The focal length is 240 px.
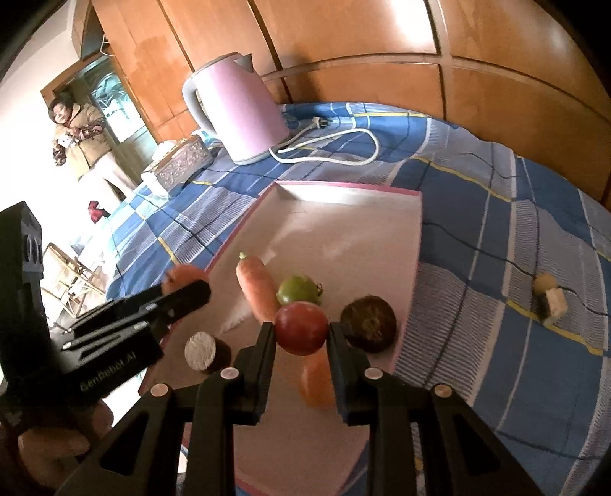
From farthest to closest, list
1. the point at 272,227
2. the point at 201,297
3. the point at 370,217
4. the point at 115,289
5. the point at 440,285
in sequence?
1. the point at 115,289
2. the point at 272,227
3. the point at 370,217
4. the point at 440,285
5. the point at 201,297

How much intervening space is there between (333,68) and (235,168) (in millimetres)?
314

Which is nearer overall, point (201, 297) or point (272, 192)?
point (201, 297)

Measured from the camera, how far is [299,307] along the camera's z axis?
4.58 inches

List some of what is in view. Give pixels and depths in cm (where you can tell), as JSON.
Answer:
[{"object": "carrot", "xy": [255, 285], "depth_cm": 19.9}, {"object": "person", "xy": [84, 140]}, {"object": "green fruit", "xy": [298, 290], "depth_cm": 18.4}, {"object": "red tomato", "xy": [302, 328], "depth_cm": 10.9}, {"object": "dark brown fruit", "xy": [368, 322], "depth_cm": 15.8}]

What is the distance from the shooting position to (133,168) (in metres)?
2.941

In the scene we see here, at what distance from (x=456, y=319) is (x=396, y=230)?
0.112 metres

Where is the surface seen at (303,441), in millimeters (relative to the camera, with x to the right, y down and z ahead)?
(2, 126, 135)

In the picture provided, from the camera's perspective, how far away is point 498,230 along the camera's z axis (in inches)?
7.62

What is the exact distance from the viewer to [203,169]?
1.797 ft

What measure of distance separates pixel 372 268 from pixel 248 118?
373 mm

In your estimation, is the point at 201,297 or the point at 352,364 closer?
the point at 352,364

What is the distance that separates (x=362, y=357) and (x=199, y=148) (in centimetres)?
61.7

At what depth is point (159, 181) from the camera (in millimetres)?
461

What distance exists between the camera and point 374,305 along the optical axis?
0.536ft

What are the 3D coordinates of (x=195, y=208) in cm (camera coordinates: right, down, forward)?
(-19.9, -10.8, 40.4)

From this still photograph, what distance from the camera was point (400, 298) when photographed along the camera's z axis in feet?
0.605

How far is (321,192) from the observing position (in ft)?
0.911
